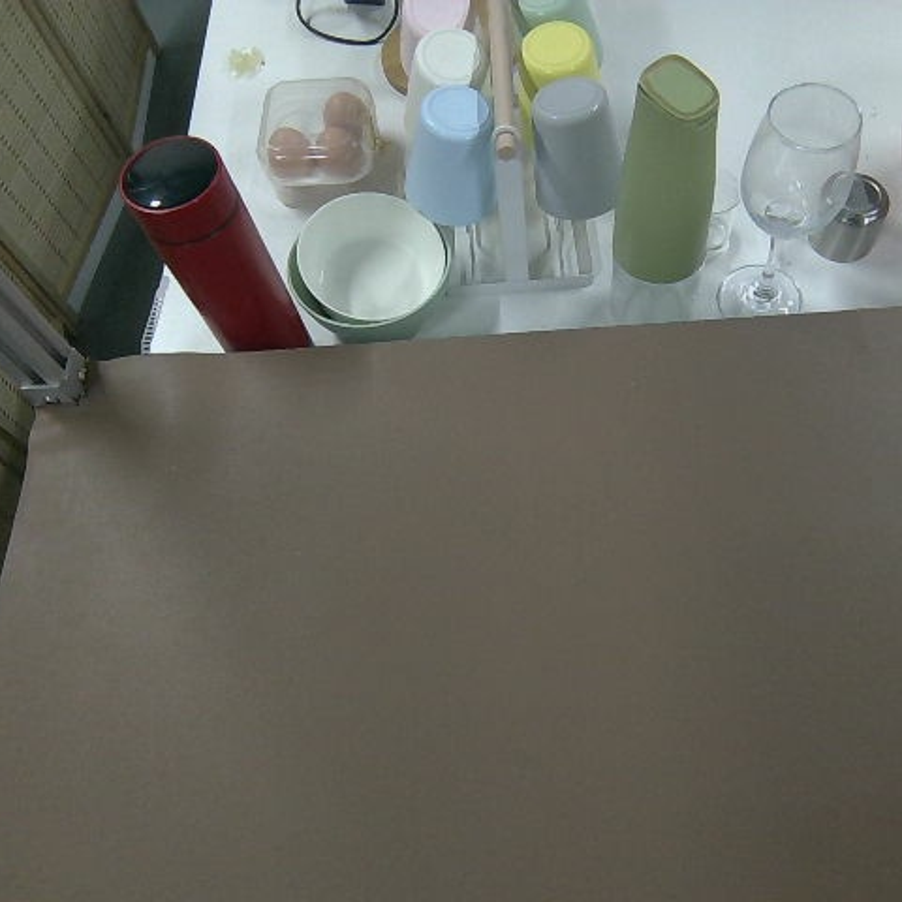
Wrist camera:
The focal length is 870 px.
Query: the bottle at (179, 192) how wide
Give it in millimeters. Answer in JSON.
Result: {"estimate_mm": 60}
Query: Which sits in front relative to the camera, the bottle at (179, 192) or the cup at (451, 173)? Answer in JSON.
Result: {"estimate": "bottle"}
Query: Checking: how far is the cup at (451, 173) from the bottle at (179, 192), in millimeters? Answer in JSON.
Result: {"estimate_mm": 196}
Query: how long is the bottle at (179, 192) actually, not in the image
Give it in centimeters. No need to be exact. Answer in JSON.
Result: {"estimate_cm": 16}
